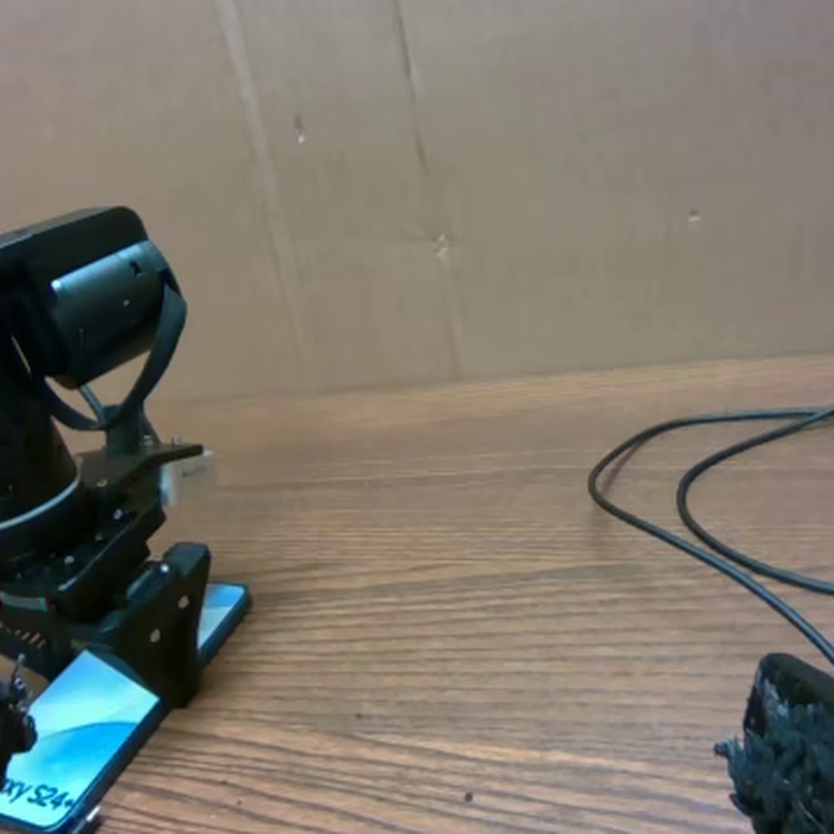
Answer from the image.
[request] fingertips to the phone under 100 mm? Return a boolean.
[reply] False
